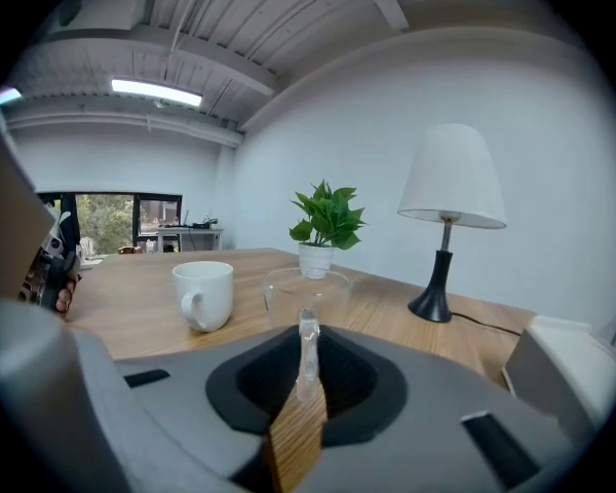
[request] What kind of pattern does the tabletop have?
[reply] Wood grain
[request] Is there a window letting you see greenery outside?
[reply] Yes, in the background on the left.
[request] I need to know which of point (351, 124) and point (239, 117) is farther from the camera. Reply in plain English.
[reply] The farther one is point (239, 117).
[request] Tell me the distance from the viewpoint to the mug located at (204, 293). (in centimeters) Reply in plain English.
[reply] About 15 cm.
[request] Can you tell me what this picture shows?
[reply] A wide-angle view from a gripper over a wooden table holding a white mug, a clear glass container, a potted plant and a lamp with a white shade, in a room with white walls and windows at the back.
